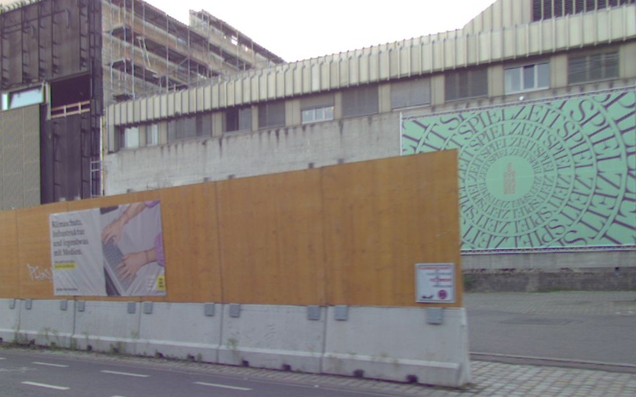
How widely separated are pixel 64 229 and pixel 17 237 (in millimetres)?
1847

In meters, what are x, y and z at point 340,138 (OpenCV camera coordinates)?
(1.02, -2.83, 33.96)

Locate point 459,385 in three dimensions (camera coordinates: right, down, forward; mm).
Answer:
(1763, 2297, 8522)

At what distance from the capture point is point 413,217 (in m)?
9.14

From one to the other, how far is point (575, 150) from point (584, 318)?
47.8 feet

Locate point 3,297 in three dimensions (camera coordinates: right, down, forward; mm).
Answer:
(-7315, 2210, 14341)

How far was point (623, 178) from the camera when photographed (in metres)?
29.1

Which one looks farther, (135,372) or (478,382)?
(135,372)

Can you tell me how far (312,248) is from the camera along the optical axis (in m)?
9.93

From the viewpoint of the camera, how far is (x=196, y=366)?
35.0 ft

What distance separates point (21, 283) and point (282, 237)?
7.16 m

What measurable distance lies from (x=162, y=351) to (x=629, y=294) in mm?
19127

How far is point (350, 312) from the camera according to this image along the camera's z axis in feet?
31.3

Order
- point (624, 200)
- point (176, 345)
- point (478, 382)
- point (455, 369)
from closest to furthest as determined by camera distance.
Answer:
point (455, 369), point (478, 382), point (176, 345), point (624, 200)

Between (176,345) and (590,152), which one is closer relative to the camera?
(176,345)

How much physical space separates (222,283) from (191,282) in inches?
28.2

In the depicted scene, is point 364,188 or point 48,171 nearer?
point 364,188

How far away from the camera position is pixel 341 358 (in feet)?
31.0

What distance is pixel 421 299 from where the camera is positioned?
8.99 meters

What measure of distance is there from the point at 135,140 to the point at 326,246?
31.9 metres

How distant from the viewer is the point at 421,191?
909cm

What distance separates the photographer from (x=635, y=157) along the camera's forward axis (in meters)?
29.1

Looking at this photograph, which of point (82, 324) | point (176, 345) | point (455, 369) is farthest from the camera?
point (82, 324)
